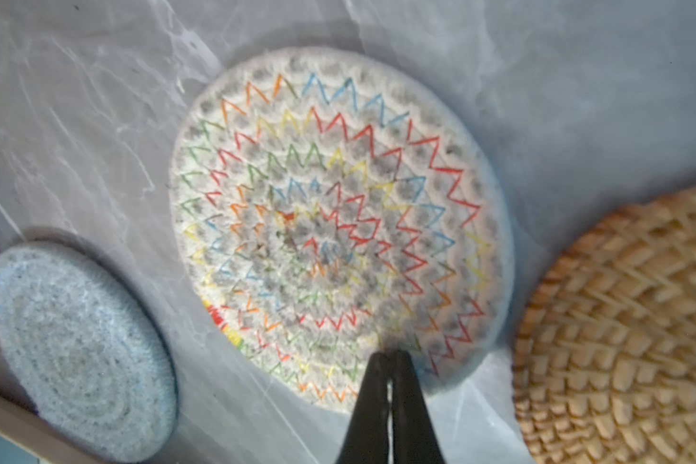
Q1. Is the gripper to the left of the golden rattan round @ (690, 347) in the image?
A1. Yes.

